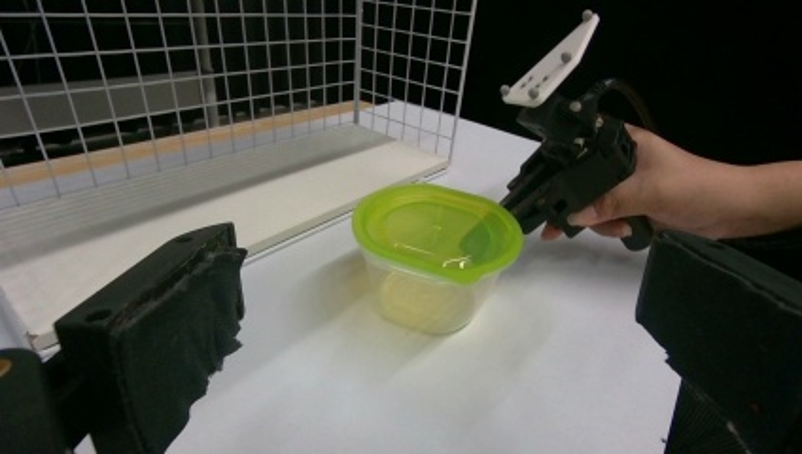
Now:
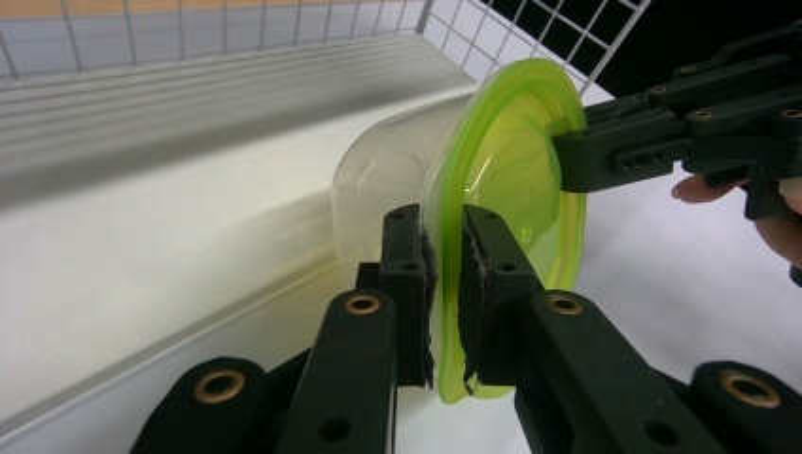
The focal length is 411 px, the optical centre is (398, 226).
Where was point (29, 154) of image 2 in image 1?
[142, 204]
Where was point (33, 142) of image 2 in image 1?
[142, 200]
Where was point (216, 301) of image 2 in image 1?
[245, 243]
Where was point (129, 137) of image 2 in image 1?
[188, 192]
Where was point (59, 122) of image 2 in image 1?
[152, 191]
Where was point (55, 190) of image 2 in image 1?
[157, 214]
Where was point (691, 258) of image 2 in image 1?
hidden
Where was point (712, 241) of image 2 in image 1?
hidden
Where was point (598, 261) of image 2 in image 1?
hidden
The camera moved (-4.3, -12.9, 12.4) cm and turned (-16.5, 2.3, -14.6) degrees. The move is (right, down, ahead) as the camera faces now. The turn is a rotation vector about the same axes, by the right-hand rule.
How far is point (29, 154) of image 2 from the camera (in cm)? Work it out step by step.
In image 1: (142, 204)
Lens distortion: small
With the camera's turn undone = (142, 204) rotated by (16.5, -2.3, 14.6) degrees = (127, 3)
Disparity in y = 3 - 154 = -151 px
Pixels from centre = 3 - 226 = -223 px
Depth = (focal length * move down - pixels from centre * move ahead) / disparity = (411 * (-12.9) - (-223) * 12.4) / (-151) = (-5301.9 - (-2765.2)) / (-151) = -2536.7 / (-151) = 16.8 cm
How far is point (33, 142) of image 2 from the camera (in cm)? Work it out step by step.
In image 1: (142, 200)
Lens distortion: small
With the camera's turn undone = (142, 200) rotated by (16.5, -2.3, 14.6) degrees = (127, -2)
Disparity in y = -2 - 142 = -144 px
Pixels from centre = -2 - 226 = -228 px
Depth = (focal length * move down - pixels from centre * move ahead) / disparity = (411 * (-12.9) - (-228) * 12.4) / (-144) = (-5301.9 - (-2827.2)) / (-144) = -2474.7 / (-144) = 17.2 cm
